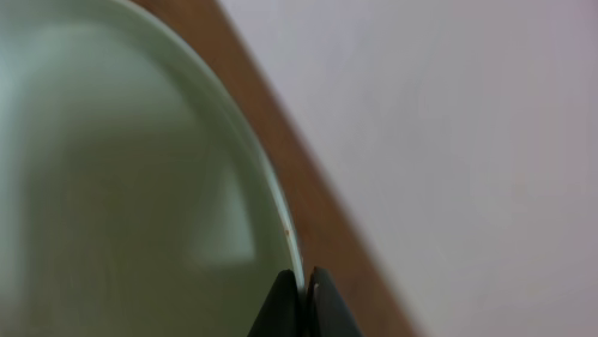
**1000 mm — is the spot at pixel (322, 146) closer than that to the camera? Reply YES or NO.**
YES

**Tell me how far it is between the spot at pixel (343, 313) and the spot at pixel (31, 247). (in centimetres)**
14.1 cm

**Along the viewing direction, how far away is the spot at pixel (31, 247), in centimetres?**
15.3 cm

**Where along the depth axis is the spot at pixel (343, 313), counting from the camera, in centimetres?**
7.1 cm

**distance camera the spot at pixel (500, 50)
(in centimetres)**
40.1 cm

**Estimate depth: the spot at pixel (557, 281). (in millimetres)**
543 mm

